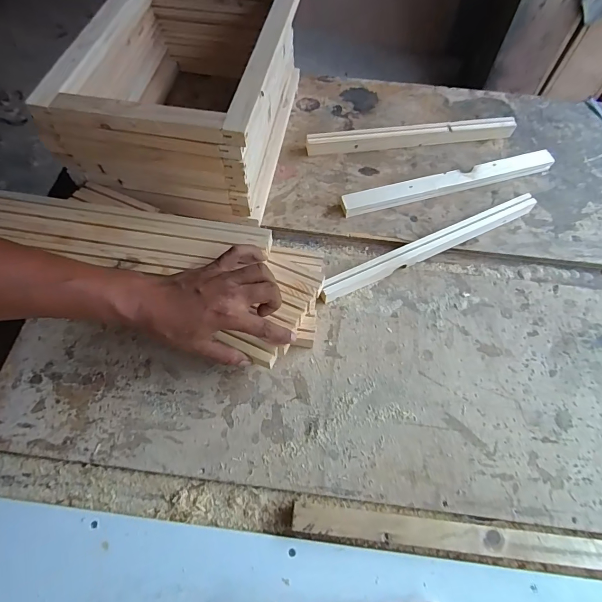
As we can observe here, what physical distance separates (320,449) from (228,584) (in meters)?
0.148

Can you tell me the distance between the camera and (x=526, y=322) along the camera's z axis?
1.621 feet

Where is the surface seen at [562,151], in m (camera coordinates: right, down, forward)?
(0.434, -0.248, 0.618)

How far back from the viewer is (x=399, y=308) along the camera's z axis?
49.9 centimetres

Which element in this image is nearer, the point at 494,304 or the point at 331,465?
the point at 331,465

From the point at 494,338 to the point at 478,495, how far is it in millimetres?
182

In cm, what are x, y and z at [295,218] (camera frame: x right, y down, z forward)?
(-0.7, -12.2, 56.0)

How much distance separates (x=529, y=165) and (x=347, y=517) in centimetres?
56.6

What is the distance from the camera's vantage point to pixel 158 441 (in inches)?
16.72

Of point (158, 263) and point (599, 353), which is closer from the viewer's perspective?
point (158, 263)

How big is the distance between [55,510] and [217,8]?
704 mm

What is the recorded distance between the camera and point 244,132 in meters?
0.397

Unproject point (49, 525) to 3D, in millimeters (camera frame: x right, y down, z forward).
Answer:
(-246, 219, 391)

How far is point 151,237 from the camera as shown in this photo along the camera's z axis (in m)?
0.445

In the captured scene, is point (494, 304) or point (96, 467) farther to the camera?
point (494, 304)

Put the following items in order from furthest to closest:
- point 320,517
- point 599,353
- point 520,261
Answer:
point 520,261 → point 599,353 → point 320,517

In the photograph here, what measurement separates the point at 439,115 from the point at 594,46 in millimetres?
1421

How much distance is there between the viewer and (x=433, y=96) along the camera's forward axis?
681 mm

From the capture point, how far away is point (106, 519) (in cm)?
39.6

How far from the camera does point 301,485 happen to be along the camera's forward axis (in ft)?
1.348

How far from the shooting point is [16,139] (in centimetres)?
181.9

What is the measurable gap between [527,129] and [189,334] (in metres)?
0.657

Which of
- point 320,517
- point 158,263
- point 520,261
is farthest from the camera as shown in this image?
point 520,261
